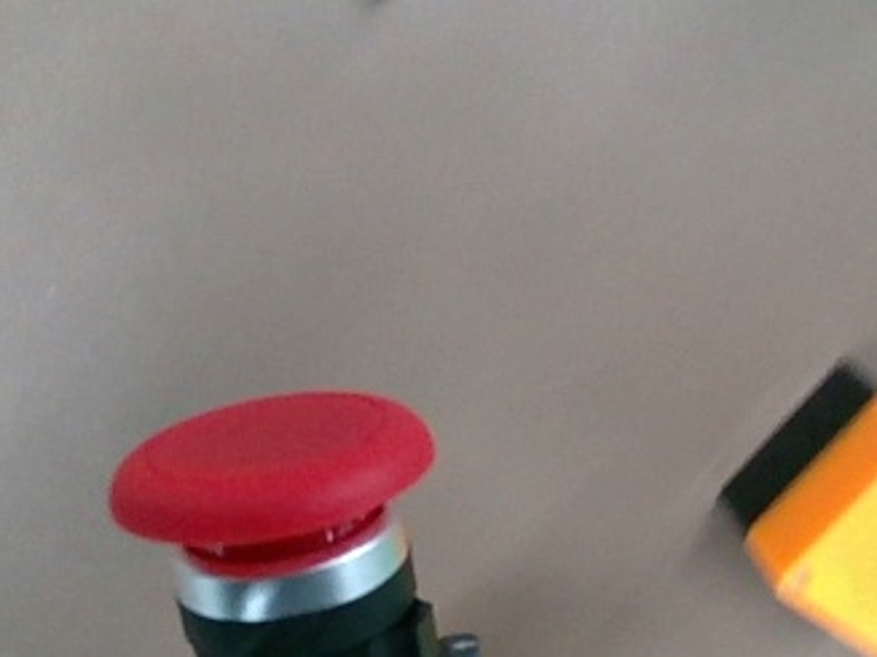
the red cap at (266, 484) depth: 12 cm
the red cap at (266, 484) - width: 4 cm
